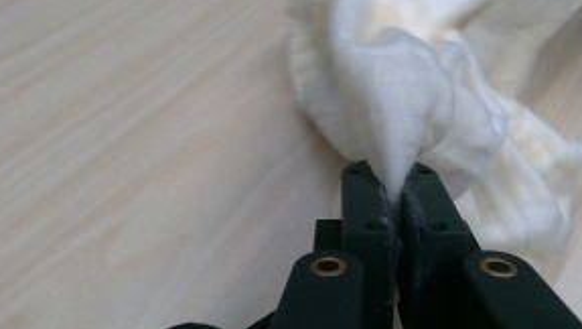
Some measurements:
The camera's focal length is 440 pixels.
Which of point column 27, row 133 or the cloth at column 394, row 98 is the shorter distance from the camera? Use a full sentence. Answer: Between point column 27, row 133 and the cloth at column 394, row 98, the one more in the foreground is the cloth at column 394, row 98.
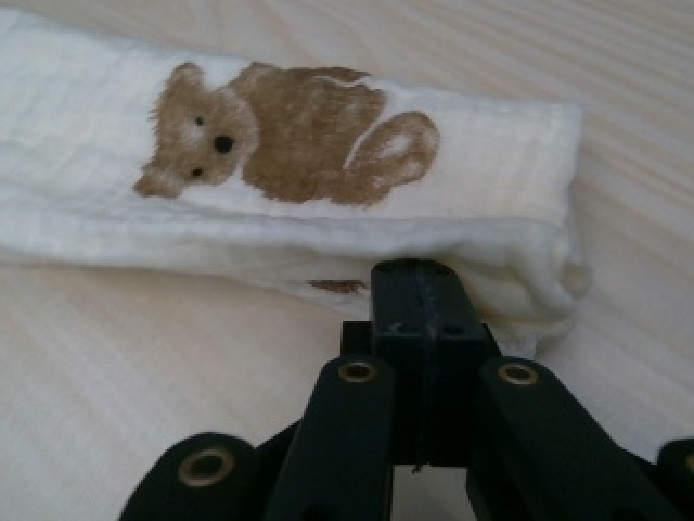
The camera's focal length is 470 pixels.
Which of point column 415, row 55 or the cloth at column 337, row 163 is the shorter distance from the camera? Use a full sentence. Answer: Between point column 415, row 55 and the cloth at column 337, row 163, the one more in the foreground is the cloth at column 337, row 163.
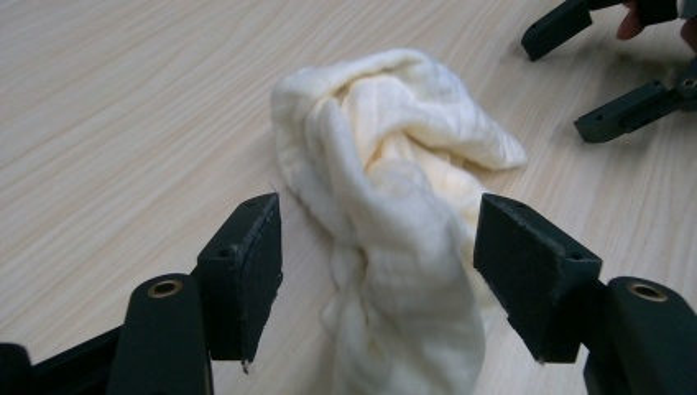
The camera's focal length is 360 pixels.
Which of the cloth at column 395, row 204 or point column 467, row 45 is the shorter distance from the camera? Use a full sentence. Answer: Between the cloth at column 395, row 204 and point column 467, row 45, the one more in the foreground is the cloth at column 395, row 204.
